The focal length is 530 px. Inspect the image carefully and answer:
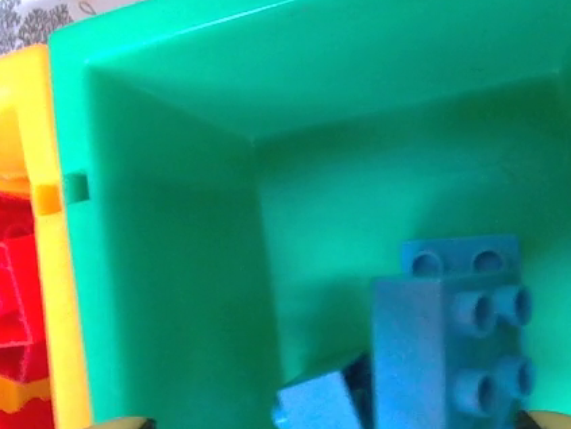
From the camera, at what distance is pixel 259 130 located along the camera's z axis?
17.0 centimetres

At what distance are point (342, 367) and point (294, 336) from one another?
0.116ft

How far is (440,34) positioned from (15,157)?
0.13m

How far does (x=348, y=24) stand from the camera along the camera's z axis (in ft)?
0.36

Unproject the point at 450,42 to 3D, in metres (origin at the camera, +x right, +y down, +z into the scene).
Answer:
(0.039, -0.040, 0.123)

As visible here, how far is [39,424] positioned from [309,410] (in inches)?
4.24

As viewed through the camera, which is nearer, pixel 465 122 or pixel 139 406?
pixel 139 406

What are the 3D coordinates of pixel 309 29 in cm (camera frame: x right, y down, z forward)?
(0.5, -3.8, 11.0)

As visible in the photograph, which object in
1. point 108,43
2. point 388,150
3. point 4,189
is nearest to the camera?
point 108,43

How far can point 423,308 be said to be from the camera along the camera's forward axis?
11.4cm

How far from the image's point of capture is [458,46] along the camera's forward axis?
0.12m

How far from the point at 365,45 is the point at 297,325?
93mm

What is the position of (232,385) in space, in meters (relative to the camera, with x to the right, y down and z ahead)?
(-0.014, 0.048, 0.146)

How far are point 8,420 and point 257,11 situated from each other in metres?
0.17

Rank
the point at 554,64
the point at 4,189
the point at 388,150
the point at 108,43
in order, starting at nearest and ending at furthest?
the point at 108,43, the point at 554,64, the point at 388,150, the point at 4,189

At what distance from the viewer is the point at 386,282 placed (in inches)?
4.68

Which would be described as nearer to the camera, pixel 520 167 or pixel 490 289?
pixel 490 289

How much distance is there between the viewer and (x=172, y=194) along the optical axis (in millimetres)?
135

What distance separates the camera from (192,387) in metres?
0.13

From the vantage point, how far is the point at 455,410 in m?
0.11

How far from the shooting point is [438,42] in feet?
0.40

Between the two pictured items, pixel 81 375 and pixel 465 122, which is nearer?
pixel 81 375

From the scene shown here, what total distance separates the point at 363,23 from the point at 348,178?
2.58 inches
